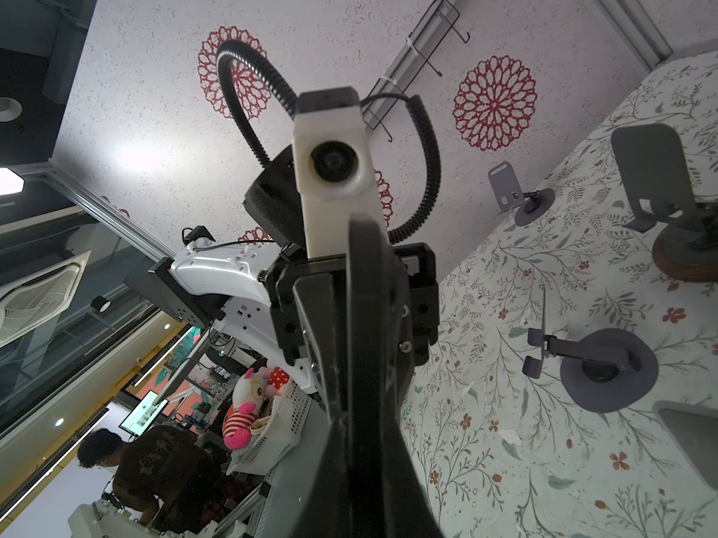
which one is more distant the surface at (546,149) or the surface at (313,298) surface at (546,149)
which one is more distant the surface at (222,112) or the surface at (700,26) surface at (222,112)
i need the depth for the surface at (406,169)
Use inches. 27.1
Please report the distance between the lens and the surface at (466,115). Use inches. 25.0
Need depth of the surface at (229,141) from the camera. Use inches. 27.8
Give an estimate of the distance between the surface at (700,26) and the surface at (546,149). Use inches. 10.2
